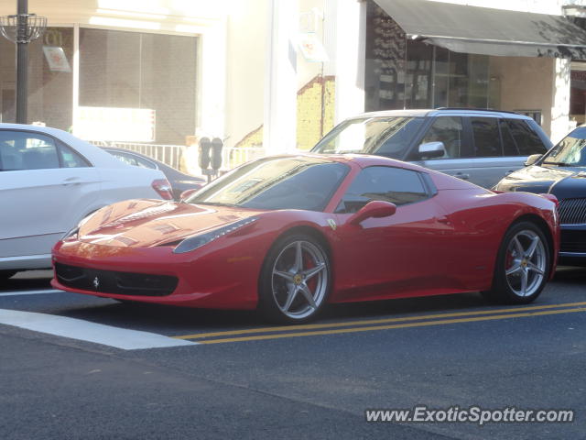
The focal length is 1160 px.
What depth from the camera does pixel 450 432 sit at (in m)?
5.24

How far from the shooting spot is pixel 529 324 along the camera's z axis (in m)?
8.66

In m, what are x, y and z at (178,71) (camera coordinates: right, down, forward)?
(-2.56, -3.31, 25.81)

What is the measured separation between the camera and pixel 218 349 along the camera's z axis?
704 cm

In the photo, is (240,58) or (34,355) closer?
(34,355)

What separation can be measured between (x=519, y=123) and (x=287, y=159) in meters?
6.19

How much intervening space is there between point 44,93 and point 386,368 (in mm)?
18492

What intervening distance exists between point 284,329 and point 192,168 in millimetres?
16345

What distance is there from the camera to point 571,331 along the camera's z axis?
8.41 meters

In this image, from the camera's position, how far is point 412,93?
25.8 m

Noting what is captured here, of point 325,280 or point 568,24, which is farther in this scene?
point 568,24

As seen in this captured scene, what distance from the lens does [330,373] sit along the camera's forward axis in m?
6.45

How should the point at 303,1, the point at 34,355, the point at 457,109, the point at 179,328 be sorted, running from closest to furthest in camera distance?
1. the point at 34,355
2. the point at 179,328
3. the point at 457,109
4. the point at 303,1

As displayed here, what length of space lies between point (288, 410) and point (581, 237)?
21.6 ft

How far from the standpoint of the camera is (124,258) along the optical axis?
7754 millimetres

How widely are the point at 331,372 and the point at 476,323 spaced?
8.07 feet

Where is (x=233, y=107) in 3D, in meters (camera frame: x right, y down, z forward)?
(-1.36, -2.54, 26.23)

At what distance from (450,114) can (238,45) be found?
13.0 meters

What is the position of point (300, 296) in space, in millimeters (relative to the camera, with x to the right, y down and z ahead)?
(55, 544, 8250)

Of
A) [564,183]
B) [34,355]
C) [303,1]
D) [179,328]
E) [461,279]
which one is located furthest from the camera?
[303,1]

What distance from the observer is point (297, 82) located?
2433 cm

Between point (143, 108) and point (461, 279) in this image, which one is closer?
point (461, 279)

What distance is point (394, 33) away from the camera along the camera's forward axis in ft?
81.5
